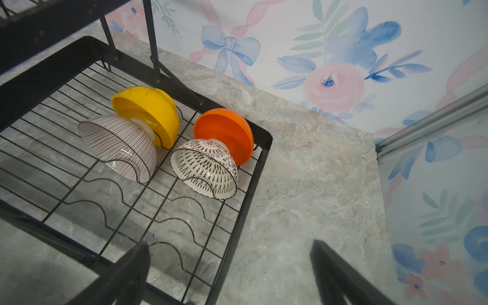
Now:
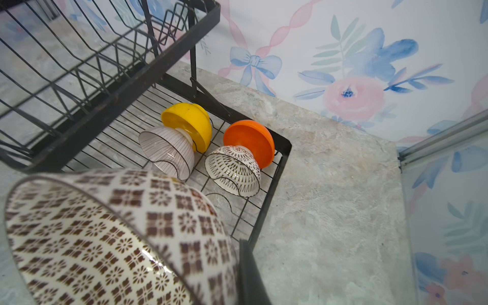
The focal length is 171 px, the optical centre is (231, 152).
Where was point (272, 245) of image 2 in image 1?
[252, 252]
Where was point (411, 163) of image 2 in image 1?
[386, 154]
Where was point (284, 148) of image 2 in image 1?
[264, 142]
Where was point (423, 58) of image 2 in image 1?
[404, 43]
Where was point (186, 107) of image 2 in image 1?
[145, 91]
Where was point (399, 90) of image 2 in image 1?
[379, 79]
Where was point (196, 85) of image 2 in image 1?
[158, 66]
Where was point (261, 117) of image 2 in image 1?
[239, 107]
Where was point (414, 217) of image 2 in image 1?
[391, 208]
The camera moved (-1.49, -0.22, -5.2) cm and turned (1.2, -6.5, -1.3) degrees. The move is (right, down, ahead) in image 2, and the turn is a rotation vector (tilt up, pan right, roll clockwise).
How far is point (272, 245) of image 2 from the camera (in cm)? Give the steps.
Same point in image 1: (252, 252)
Lens distortion: small, but non-square pixels can throw off triangulation
Depth by eye ≈ 34.0 cm
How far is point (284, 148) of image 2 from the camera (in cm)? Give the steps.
Same point in image 1: (264, 142)
Lens distortion: small
Corrected for the turn = (264, 142) rotated by (-1.2, 6.5, 1.3) degrees = (285, 146)
Disparity in y = 146 − 148 = -2 px, too small to triangulate
Depth by eye ≈ 38.4 cm
